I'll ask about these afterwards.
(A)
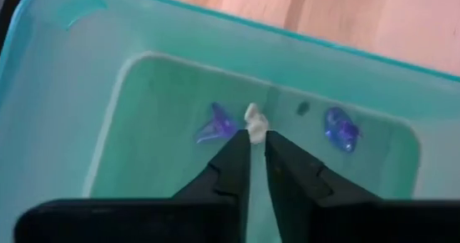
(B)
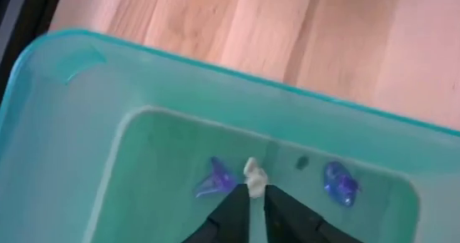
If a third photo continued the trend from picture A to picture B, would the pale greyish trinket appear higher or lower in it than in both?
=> lower
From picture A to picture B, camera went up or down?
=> up
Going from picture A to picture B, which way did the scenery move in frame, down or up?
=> down
